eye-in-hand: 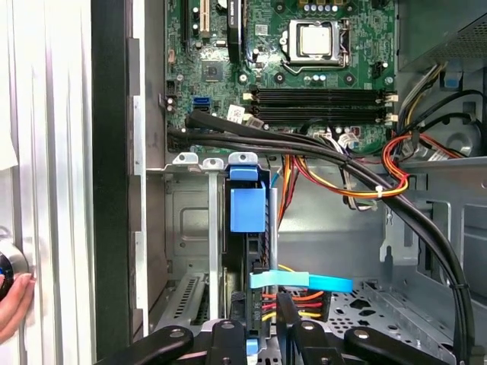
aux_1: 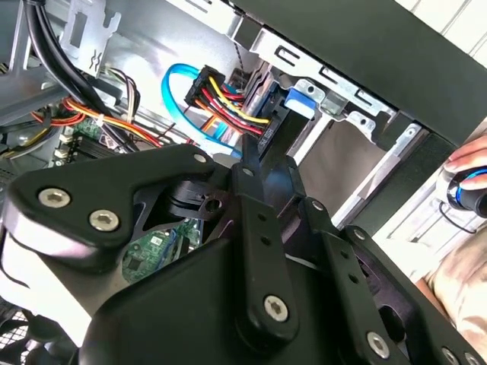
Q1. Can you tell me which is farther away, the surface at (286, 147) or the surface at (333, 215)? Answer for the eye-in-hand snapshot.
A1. the surface at (333, 215)

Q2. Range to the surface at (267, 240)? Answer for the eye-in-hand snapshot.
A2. 19.1 cm

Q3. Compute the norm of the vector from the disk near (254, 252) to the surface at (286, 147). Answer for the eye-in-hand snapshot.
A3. 10.4 cm

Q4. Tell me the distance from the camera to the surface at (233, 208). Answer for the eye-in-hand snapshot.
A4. 18.0 cm

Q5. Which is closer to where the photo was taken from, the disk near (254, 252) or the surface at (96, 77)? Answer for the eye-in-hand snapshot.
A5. the surface at (96, 77)

